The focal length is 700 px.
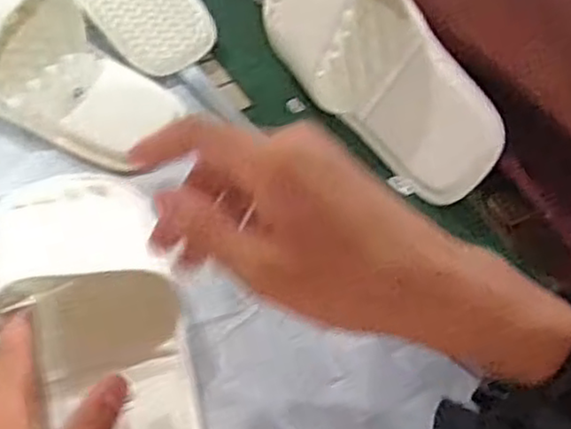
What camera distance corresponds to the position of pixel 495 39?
1.606 ft

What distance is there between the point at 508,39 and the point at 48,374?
1.191 ft

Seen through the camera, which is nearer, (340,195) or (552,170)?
(340,195)

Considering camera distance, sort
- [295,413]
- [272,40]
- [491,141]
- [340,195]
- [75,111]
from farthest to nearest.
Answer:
[272,40]
[75,111]
[491,141]
[295,413]
[340,195]

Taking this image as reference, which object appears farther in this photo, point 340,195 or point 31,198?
point 31,198

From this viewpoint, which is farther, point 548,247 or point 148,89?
point 148,89

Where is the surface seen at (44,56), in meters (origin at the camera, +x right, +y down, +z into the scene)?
(-0.177, -0.116, 0.514)

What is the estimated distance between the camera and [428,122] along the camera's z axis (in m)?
0.466

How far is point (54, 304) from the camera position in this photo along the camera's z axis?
1.281ft

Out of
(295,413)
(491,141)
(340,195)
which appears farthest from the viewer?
(491,141)

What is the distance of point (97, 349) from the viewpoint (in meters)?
0.387

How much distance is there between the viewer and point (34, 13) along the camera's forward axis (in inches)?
21.05

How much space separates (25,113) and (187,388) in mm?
233

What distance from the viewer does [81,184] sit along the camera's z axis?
45.5 cm

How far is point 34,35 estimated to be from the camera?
0.523 meters

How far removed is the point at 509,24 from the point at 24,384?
0.379m

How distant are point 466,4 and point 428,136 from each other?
0.366ft

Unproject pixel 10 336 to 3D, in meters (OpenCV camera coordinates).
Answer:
(-0.132, 0.058, 0.340)

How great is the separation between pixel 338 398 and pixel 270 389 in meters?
0.037

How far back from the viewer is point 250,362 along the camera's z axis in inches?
15.58

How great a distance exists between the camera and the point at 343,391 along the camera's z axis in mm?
388

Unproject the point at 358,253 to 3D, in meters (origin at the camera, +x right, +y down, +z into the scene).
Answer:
(0.029, 0.016, 0.286)

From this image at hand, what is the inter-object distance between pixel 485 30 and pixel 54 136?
0.310m
